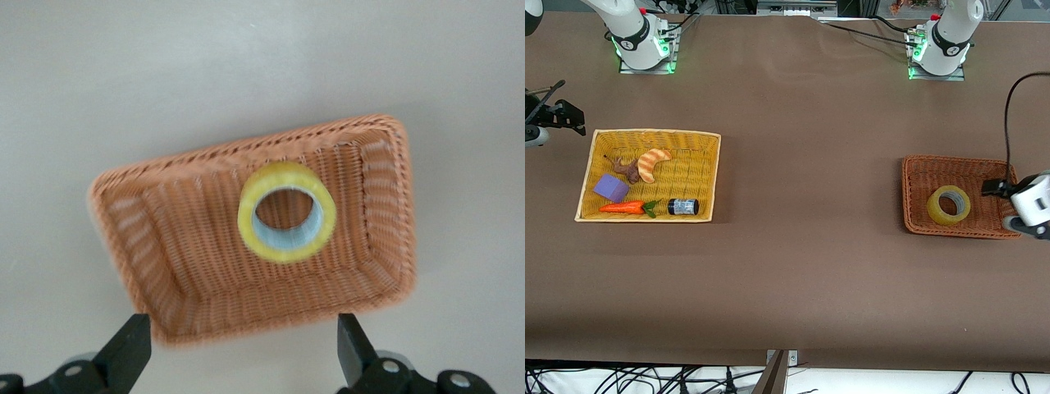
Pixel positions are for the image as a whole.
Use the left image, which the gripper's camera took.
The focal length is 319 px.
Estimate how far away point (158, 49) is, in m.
0.343
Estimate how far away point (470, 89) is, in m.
0.374
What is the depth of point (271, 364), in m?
0.500
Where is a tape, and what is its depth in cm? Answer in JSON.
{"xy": [247, 217], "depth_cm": 36.0}
